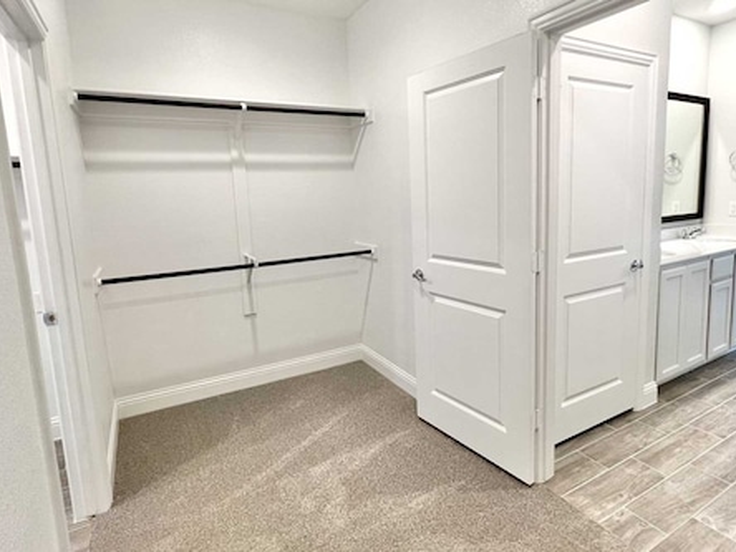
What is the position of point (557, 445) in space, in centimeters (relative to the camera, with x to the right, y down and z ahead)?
(102, 91, 245)

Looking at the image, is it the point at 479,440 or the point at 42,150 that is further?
the point at 479,440

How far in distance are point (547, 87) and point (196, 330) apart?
2576 mm

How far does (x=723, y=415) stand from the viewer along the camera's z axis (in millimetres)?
2631

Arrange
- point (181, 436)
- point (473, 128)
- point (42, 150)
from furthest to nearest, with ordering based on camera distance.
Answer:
1. point (181, 436)
2. point (473, 128)
3. point (42, 150)

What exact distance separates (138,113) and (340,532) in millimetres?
2570

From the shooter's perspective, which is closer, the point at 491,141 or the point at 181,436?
the point at 491,141

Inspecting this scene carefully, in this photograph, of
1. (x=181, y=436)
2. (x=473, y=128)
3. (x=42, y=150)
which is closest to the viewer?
(x=42, y=150)

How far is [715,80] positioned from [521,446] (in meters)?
3.62

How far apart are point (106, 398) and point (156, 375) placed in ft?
1.63

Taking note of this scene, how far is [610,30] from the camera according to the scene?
2310 mm

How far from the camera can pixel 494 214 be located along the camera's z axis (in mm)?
2103

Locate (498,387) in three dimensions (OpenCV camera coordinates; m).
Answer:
(0.63, 0.54, 2.22)

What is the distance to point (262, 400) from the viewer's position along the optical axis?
10.4 ft

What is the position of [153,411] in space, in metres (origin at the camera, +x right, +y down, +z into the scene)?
(-1.39, 0.89, 3.08)

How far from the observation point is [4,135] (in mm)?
1154

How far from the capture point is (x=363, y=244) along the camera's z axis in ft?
11.6

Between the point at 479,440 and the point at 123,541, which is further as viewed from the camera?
the point at 479,440

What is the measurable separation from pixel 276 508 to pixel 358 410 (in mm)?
951

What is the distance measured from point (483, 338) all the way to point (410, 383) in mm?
996

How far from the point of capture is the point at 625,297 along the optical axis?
8.33 ft

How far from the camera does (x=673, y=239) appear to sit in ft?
12.2

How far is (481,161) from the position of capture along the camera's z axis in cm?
213
